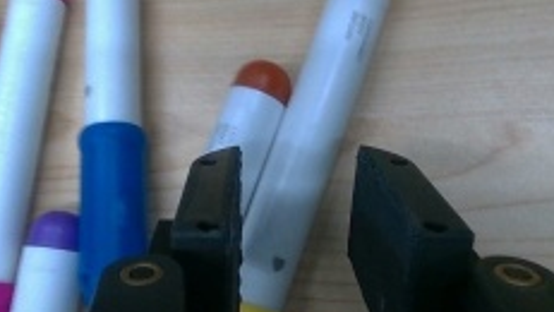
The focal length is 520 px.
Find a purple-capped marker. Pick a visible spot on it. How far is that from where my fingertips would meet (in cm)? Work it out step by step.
Where the fingertips would meet: at (287, 200), depth ≈ 11.2 cm
Purple-capped marker: at (46, 296), depth ≈ 12.1 cm
Forward = object depth - fingertip depth = 12.1 - 11.2 = 0.9 cm
Right of the fingertips ≈ -5.5 cm
Down from the fingertips ≈ 2.3 cm
Distance = sqrt(forward^2 + right^2 + down^2) = sqrt(0.9^2 + (-5.5)^2 + 2.3^2) = 6.0 cm
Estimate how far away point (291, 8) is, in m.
0.143
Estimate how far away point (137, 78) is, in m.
0.137
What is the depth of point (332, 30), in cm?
12.4
